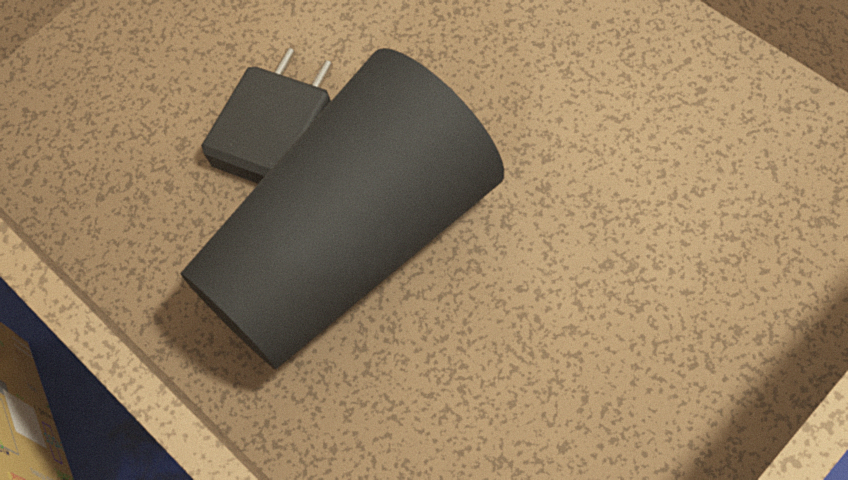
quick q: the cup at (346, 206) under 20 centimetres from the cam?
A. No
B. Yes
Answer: A
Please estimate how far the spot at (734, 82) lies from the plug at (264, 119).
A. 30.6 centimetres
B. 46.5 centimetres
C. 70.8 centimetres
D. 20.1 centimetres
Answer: D
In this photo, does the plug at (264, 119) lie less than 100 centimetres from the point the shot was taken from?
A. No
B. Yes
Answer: B
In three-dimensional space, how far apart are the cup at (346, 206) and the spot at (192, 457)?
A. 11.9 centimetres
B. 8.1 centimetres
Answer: A
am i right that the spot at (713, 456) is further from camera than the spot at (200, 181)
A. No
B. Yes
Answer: A
